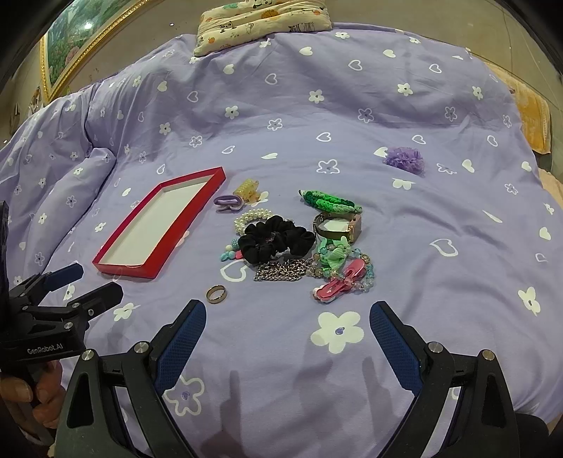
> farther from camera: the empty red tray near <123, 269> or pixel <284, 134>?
pixel <284, 134>
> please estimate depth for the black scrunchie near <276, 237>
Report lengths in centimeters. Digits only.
24.0
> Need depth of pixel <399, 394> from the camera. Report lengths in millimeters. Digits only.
111
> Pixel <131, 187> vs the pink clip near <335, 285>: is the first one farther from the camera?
yes
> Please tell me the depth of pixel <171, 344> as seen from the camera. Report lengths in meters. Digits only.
0.071
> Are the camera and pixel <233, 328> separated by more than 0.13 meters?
yes
